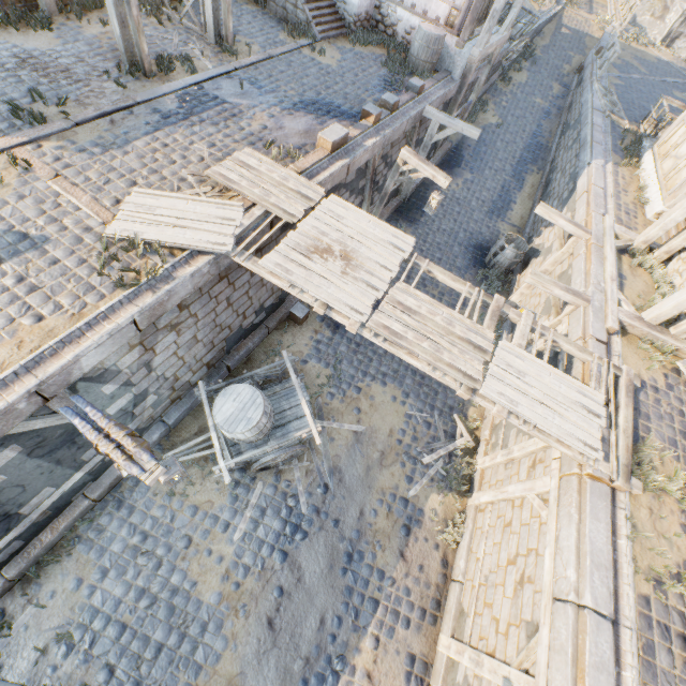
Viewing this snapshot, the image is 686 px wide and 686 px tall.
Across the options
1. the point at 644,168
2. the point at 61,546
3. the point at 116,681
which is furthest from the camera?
the point at 644,168

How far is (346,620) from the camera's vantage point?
255 inches

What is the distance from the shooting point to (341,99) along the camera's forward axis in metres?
9.62

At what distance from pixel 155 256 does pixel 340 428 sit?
530cm

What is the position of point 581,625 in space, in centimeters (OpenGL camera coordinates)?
(296, -351, -426)

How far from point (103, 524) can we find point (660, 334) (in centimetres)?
1160

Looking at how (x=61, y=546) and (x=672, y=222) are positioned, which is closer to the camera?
(x=61, y=546)

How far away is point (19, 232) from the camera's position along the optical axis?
5398mm

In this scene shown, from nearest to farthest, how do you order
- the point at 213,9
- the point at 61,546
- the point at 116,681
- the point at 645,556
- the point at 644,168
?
the point at 645,556 → the point at 116,681 → the point at 61,546 → the point at 213,9 → the point at 644,168

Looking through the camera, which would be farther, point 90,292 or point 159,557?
point 159,557

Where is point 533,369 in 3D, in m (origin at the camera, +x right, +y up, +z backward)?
(3.25, -0.45, -5.86)

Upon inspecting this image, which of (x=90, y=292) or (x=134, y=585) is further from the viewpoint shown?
(x=134, y=585)

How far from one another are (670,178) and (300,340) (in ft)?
38.3

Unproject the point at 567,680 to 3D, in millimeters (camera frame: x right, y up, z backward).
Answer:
(2629, -3947, -4016)

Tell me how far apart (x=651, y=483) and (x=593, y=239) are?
5879 mm

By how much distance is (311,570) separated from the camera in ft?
22.2

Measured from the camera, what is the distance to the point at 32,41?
794 cm

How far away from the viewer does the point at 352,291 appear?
585cm

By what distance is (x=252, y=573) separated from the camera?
21.4ft

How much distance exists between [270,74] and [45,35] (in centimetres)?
524

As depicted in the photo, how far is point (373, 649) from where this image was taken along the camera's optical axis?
20.9 feet

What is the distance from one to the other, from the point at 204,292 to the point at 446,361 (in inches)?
180

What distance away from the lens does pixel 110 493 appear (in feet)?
22.0
